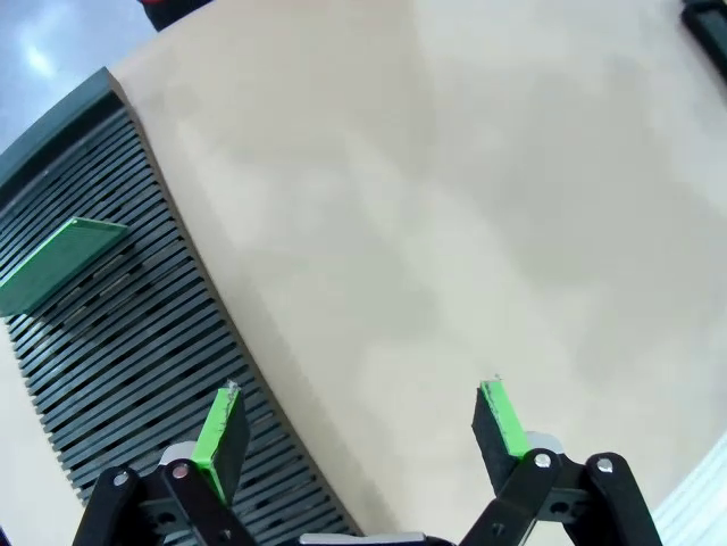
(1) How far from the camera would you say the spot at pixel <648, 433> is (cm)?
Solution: Around 25.5 centimetres.
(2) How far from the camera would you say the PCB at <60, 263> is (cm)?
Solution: Around 22.2 centimetres.
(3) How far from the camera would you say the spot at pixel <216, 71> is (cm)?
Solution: Around 29.6 centimetres.
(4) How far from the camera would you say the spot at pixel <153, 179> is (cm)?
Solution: Around 25.8 centimetres.
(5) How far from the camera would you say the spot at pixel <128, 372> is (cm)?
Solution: Around 23.8 centimetres.
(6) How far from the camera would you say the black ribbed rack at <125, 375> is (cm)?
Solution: Around 23.8 centimetres.
